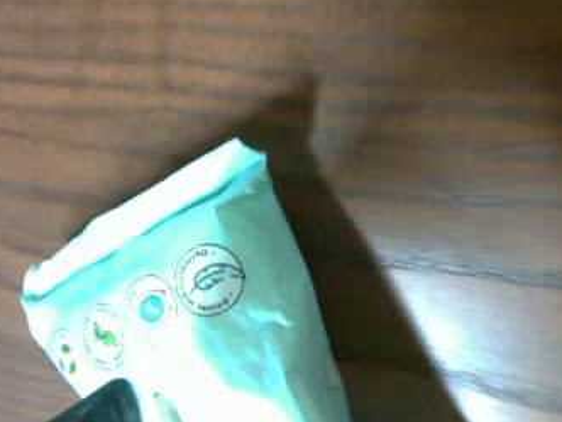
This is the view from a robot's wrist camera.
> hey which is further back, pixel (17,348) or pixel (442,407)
pixel (17,348)
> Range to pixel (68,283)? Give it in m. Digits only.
0.139
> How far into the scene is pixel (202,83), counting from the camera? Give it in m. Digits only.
0.137
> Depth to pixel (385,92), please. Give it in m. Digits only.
0.118
